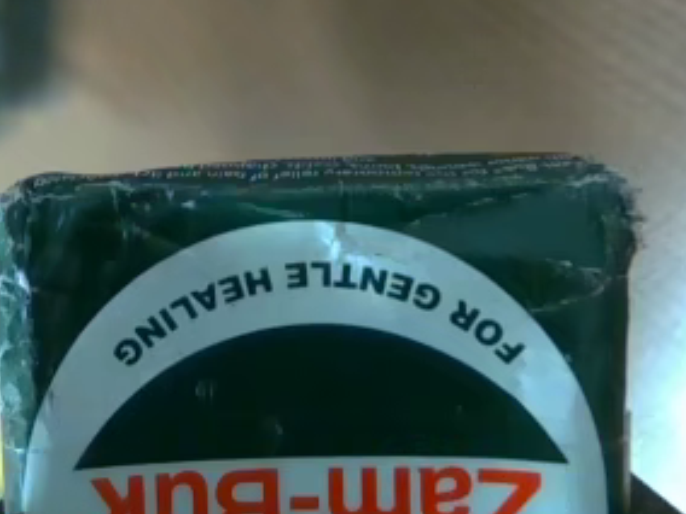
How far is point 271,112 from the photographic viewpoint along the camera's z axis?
269mm

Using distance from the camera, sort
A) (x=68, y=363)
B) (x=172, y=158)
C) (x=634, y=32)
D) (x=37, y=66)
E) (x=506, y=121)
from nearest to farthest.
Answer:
(x=68, y=363) < (x=634, y=32) < (x=506, y=121) < (x=172, y=158) < (x=37, y=66)

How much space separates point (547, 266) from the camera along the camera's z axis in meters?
0.072

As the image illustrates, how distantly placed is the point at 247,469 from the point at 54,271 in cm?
2.5

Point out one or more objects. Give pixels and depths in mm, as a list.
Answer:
- dark green Zam-Buk box [320,447]: 70 mm

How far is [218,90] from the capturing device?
0.290 metres

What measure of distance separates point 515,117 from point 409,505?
0.142 m

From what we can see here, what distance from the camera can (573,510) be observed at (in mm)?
72

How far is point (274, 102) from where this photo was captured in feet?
0.873

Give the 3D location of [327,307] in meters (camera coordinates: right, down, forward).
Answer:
(-0.002, 0.004, 0.070)

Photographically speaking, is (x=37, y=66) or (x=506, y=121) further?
(x=37, y=66)

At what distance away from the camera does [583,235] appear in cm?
7.2

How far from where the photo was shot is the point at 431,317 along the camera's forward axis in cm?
7.1

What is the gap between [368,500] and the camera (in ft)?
0.228

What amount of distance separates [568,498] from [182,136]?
27.3 centimetres

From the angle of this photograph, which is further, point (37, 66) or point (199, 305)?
point (37, 66)

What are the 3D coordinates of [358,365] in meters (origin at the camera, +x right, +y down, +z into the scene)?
(0.001, 0.010, 0.070)

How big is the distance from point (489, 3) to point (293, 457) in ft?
0.490
